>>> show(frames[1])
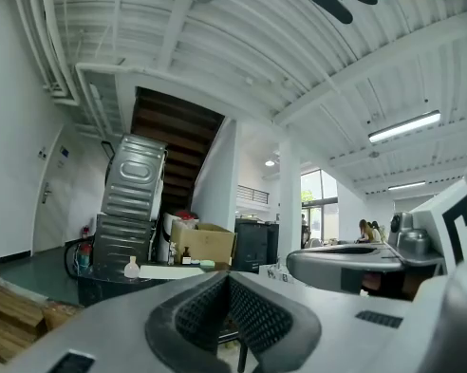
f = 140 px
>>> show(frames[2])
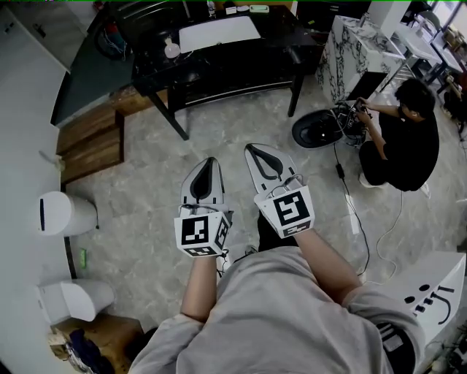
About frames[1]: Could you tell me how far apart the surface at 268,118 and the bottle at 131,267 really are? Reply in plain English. ~2.27 metres
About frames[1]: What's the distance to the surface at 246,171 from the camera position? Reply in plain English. It's about 4.97 metres away.
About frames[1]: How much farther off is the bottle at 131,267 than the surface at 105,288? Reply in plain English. About 0.16 metres further away.
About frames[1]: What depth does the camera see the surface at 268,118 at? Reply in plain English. 2.01 metres or so.
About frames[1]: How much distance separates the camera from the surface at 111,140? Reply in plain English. The depth is 2.37 metres.
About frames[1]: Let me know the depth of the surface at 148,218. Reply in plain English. Roughly 1.20 metres.
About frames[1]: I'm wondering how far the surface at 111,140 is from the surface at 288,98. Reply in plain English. 3.28 metres
